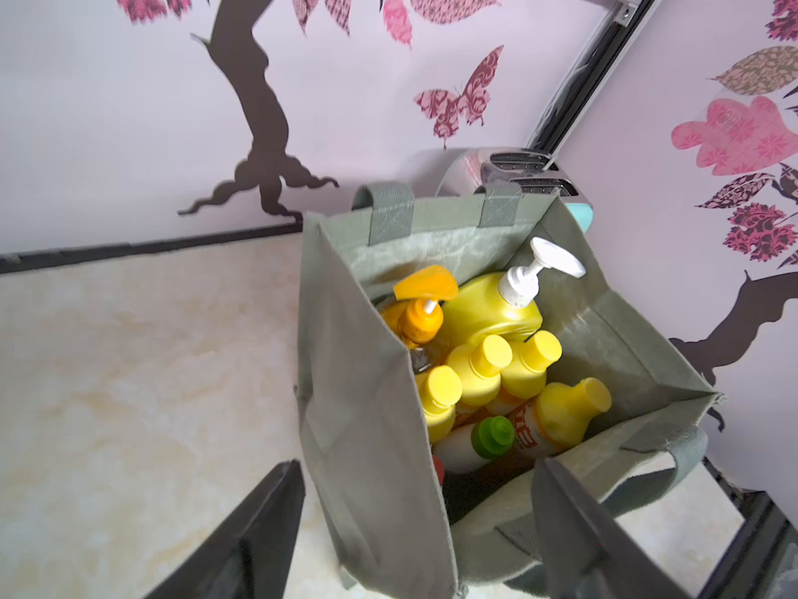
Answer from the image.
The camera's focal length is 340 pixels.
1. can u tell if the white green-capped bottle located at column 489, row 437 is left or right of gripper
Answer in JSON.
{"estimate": "right"}
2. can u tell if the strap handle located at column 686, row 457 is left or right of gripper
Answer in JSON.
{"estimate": "right"}
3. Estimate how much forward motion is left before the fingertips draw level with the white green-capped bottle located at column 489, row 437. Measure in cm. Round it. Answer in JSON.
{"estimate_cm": 15}
